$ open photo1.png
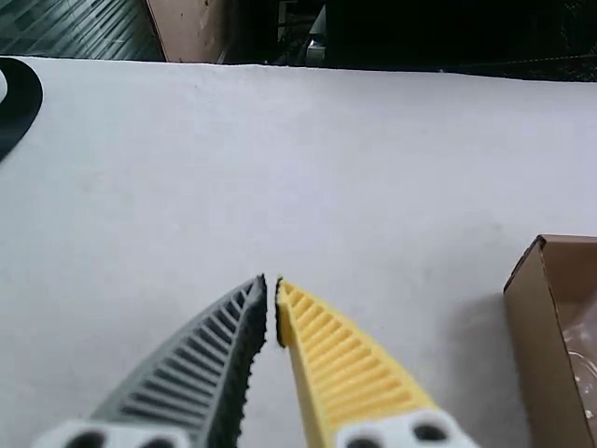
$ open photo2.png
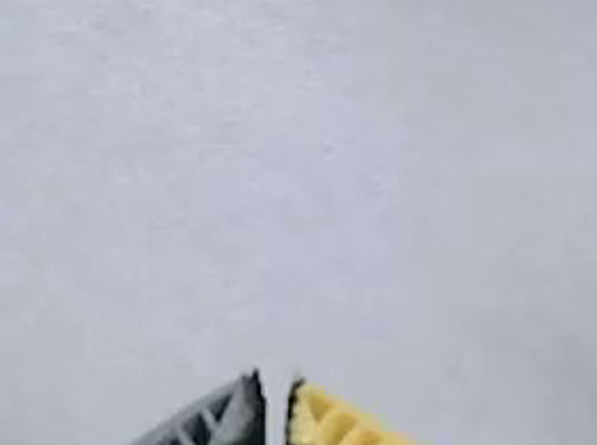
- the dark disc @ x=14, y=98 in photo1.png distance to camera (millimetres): 380
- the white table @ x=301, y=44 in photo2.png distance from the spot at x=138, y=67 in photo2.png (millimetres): 54
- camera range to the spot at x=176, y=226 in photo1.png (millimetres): 286
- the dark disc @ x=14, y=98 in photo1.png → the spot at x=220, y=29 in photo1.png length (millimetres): 1086
